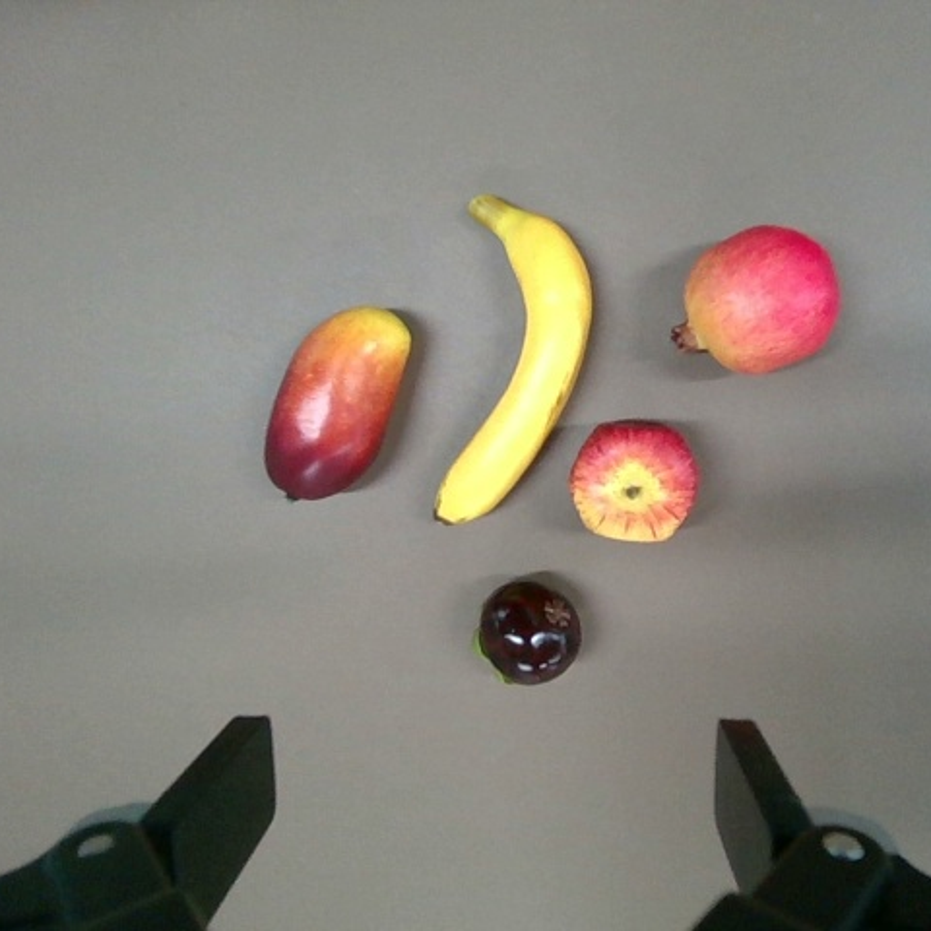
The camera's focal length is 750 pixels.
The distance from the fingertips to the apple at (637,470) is 9.6 inches.
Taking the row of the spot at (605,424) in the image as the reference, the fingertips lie below it.
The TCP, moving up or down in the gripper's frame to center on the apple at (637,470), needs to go 1.7 inches up.
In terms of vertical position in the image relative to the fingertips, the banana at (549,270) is further up.
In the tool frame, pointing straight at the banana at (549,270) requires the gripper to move up.
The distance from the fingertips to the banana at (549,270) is 11.8 inches.
